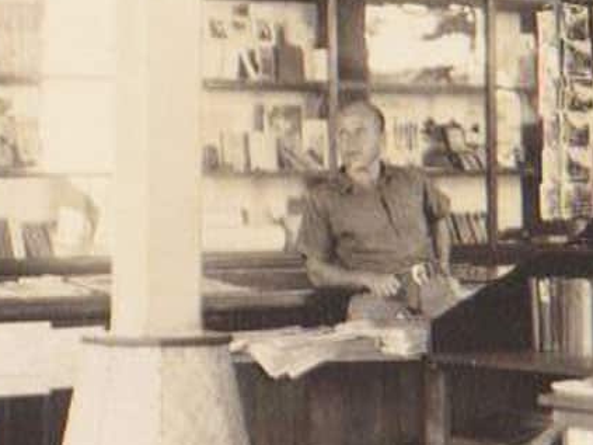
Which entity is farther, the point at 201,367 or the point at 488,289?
the point at 488,289

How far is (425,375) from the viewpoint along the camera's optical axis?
515 cm

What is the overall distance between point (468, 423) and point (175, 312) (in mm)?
2569

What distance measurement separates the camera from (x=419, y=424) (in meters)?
5.57

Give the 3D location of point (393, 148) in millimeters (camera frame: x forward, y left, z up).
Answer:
(8350, -453, 348)

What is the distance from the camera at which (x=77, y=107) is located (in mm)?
7478

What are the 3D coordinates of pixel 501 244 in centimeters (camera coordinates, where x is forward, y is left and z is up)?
(844, -97, -11)

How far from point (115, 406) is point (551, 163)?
11.0 feet

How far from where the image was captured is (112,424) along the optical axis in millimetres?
3017

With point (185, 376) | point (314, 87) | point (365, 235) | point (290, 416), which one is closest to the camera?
point (185, 376)

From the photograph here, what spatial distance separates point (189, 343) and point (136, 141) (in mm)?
373

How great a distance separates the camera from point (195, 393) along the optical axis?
3.04 meters

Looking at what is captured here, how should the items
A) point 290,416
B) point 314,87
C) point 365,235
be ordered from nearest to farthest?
point 290,416
point 365,235
point 314,87

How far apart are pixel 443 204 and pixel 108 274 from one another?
142 cm

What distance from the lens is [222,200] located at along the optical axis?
26.2 ft

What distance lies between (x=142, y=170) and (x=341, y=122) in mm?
3576

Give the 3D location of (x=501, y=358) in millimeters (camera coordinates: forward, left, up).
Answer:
(5013, -576, -383)

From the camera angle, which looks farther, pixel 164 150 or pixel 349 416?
pixel 349 416

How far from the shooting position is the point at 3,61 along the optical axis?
731 centimetres

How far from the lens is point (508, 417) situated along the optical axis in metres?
5.50

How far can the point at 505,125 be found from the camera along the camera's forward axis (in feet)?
28.1

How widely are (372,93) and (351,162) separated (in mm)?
1659
